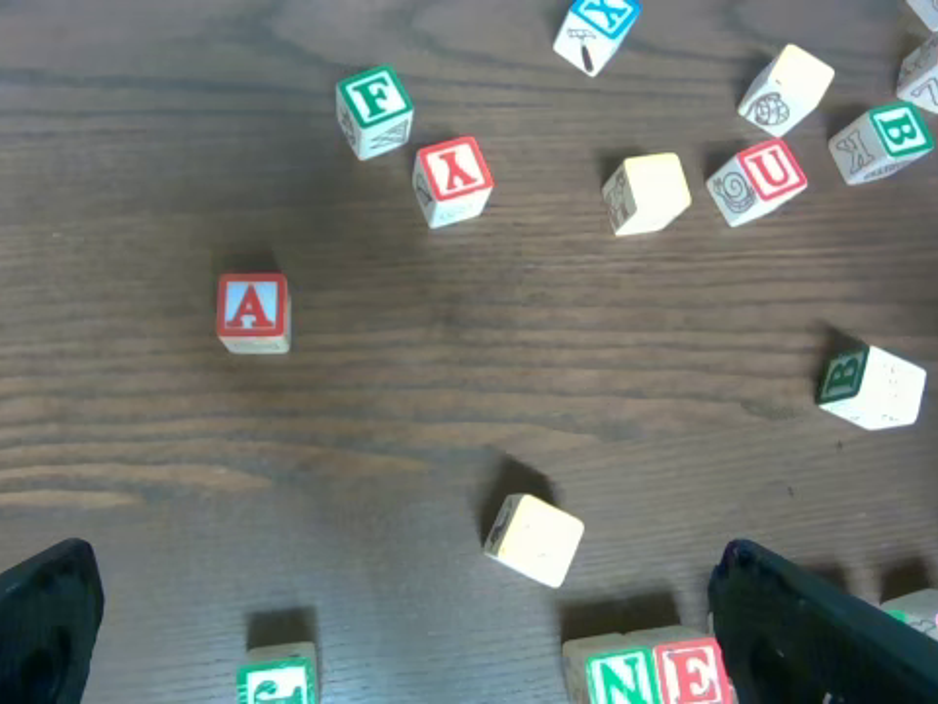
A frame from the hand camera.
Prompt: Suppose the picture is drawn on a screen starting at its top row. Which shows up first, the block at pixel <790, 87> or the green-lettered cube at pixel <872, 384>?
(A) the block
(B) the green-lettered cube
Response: A

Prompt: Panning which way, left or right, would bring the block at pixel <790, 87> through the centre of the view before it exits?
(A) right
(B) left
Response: A

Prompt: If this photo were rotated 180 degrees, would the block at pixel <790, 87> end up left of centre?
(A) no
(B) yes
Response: B

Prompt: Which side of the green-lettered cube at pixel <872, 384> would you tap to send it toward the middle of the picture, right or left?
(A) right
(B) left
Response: A

